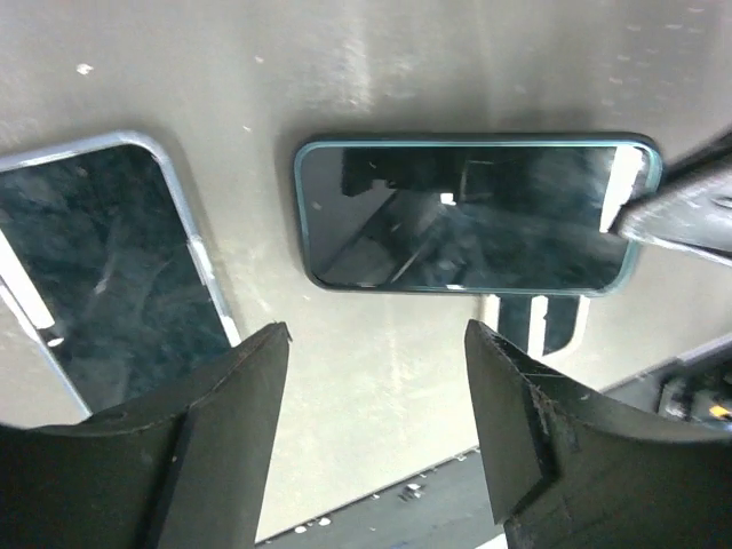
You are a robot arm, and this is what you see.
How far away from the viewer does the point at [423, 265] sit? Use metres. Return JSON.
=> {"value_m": 0.217}
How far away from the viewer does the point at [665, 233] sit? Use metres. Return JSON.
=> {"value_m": 0.183}
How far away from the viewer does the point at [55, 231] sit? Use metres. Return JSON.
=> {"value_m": 0.167}
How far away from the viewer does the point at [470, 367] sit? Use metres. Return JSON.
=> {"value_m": 0.141}
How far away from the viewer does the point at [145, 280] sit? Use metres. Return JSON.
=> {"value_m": 0.188}
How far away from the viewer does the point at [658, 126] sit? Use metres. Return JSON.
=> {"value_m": 0.276}
